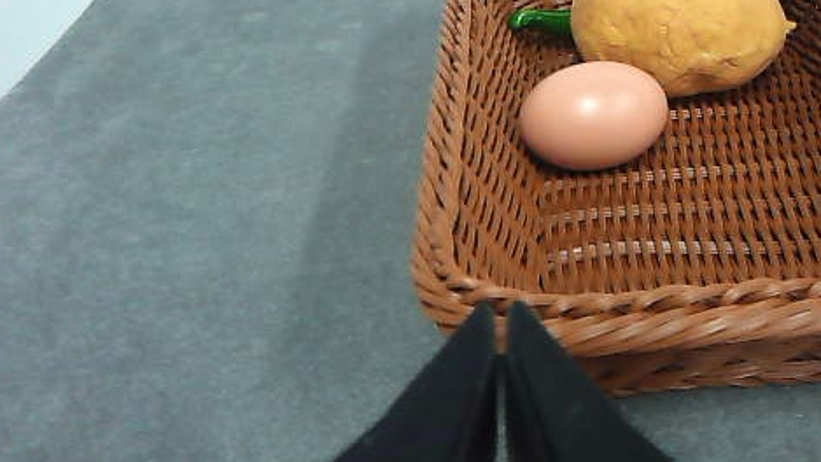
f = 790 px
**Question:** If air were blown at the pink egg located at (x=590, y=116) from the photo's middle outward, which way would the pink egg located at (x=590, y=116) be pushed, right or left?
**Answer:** Right.

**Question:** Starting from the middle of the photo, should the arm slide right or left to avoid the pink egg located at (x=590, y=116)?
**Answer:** Left.

